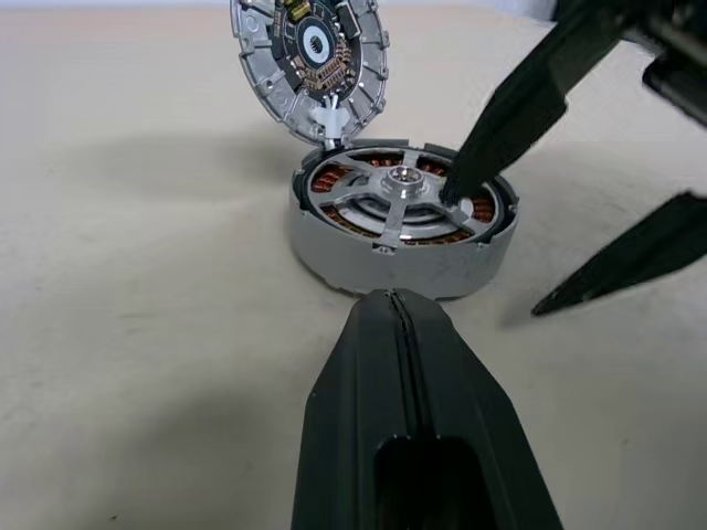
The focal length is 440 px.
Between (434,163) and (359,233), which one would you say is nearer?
(359,233)

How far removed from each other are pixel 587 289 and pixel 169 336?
13.2 cm

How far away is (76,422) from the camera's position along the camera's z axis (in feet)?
0.386

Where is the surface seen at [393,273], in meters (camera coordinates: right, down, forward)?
(0.014, 0.002, 0.150)

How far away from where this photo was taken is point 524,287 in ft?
0.567

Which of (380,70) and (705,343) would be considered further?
(380,70)

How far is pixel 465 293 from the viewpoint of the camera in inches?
6.38

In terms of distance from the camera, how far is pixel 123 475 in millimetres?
107

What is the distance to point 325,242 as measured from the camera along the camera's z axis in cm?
15.5

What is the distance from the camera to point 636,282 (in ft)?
0.396

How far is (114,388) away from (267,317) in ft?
0.169

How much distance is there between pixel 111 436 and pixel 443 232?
0.399 feet

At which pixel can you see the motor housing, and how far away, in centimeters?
(376, 262), 14.9 centimeters

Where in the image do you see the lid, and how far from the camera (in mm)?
(313, 57), 196 mm

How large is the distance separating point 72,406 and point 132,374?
0.017 m

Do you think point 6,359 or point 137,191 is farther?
point 137,191

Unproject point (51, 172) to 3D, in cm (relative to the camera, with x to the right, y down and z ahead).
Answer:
(-15.1, -4.8, 21.4)

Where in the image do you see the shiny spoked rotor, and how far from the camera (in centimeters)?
[389,203], 16.9 centimeters

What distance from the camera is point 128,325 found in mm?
145

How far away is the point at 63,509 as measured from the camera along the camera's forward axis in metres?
0.101
